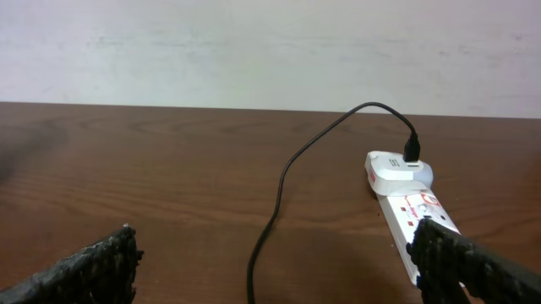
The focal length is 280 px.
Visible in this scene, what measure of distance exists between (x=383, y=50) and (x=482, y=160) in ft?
0.829

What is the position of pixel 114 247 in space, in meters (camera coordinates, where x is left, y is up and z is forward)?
(0.046, -0.029, 0.081)

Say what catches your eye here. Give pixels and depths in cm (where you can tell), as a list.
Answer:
- cable [281,186]
- socket [415,207]: 30.9 cm
- pale wall [253,51]: 54.2 cm

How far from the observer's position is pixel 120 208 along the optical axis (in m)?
0.349

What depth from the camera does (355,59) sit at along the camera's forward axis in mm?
528

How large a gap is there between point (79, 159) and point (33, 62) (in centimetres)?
33.9

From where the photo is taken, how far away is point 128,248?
0.291 ft

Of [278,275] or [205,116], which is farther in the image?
[205,116]

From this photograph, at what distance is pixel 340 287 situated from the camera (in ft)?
0.834

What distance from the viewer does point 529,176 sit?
1.300 ft

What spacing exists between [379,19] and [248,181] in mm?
374

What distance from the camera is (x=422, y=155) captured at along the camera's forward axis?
44.3 cm

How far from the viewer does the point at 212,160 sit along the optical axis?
17.30 inches

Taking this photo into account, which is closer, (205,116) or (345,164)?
(345,164)

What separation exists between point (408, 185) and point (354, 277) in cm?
12.8

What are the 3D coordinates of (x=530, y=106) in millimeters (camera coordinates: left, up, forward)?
(-519, 87, 538)

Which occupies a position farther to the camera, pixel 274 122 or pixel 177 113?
pixel 177 113

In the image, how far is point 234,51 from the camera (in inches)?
21.50
